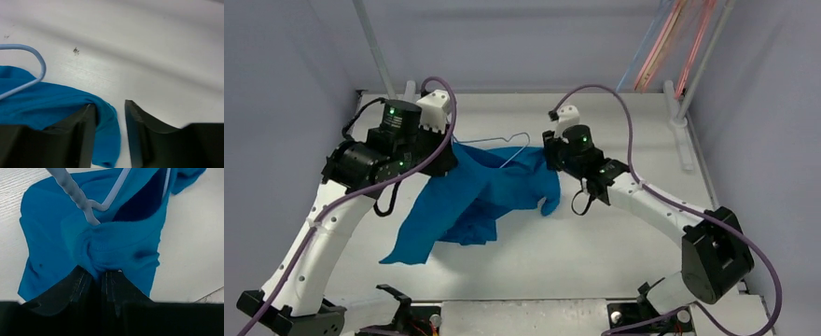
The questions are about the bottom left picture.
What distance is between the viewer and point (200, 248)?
477 millimetres

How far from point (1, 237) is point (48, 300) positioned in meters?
0.38

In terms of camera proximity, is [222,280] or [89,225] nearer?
[89,225]

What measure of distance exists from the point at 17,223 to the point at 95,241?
1.119ft

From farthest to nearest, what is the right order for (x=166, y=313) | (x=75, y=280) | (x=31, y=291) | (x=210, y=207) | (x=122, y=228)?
(x=210, y=207) → (x=31, y=291) → (x=122, y=228) → (x=75, y=280) → (x=166, y=313)

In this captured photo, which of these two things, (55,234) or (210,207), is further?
(210,207)

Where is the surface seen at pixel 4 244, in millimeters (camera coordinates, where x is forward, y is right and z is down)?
(411, -197, -13)

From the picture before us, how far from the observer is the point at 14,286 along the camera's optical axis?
1.381 feet

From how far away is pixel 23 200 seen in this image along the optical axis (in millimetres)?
397

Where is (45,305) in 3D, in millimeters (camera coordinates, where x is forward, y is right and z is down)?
(72, -21, 17)

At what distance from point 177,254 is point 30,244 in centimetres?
28.7

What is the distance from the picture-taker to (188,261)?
18.70 inches

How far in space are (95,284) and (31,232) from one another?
1.018ft

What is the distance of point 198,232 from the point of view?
473 millimetres

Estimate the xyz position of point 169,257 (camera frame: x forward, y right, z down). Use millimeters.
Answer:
(467, 117, 10)

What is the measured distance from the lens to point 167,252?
0.47m

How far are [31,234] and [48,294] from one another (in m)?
0.33

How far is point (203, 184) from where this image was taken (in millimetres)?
466

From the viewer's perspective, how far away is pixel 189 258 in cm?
47.5

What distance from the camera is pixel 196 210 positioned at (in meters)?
0.47

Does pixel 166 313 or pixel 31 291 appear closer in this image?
pixel 166 313

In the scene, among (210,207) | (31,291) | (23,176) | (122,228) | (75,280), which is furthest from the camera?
(210,207)

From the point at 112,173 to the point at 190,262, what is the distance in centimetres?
24.1
